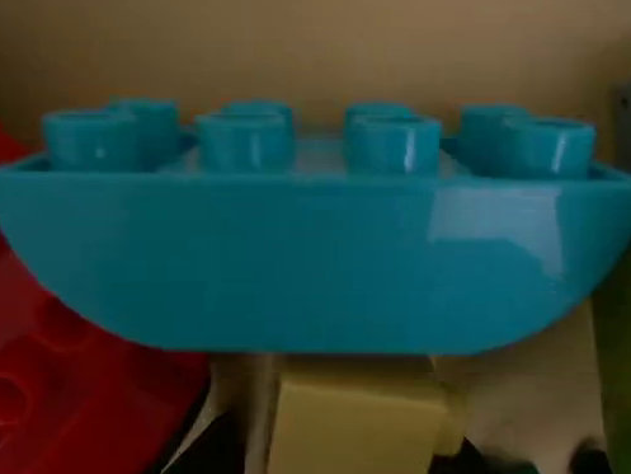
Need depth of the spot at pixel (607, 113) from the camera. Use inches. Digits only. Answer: 2.9
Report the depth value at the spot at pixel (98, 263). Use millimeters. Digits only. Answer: 48
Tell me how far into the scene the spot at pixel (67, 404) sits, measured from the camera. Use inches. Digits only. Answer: 2.5
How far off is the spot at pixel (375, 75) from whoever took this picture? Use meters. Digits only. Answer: 0.074
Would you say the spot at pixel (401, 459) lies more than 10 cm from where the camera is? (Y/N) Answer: N
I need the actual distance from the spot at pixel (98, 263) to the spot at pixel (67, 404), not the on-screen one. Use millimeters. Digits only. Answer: 27
